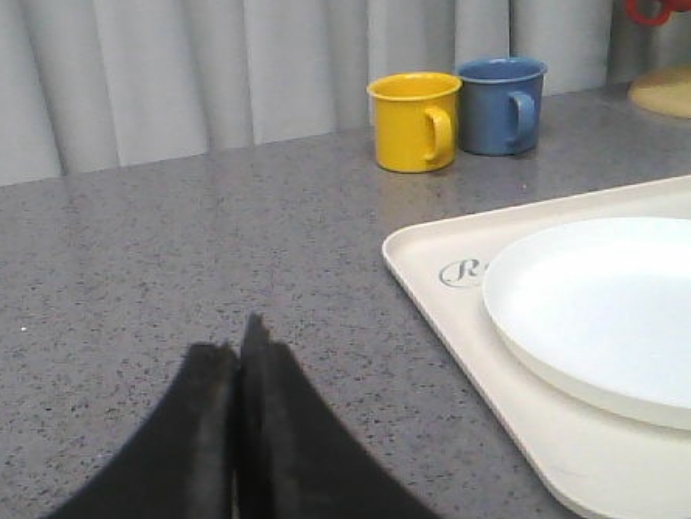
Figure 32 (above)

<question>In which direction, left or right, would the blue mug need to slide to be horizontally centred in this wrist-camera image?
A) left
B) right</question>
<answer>A) left</answer>
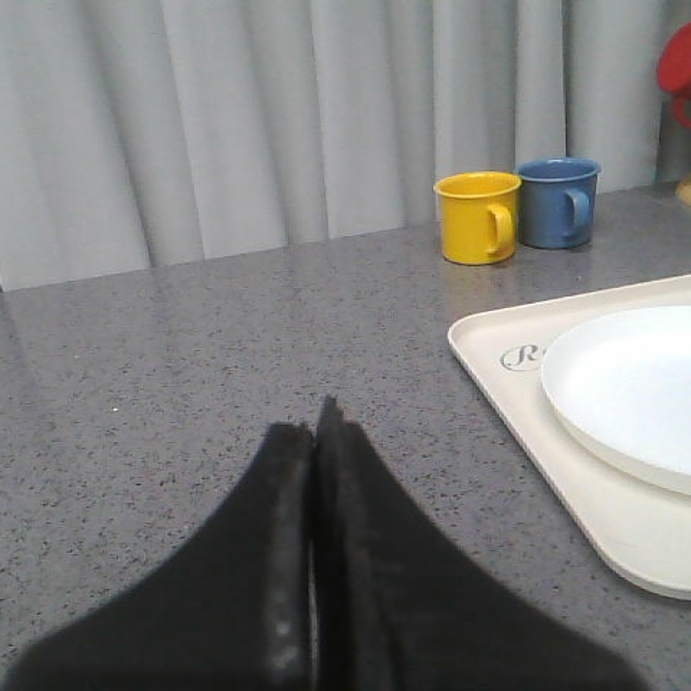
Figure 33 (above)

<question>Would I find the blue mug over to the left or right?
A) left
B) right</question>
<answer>B) right</answer>
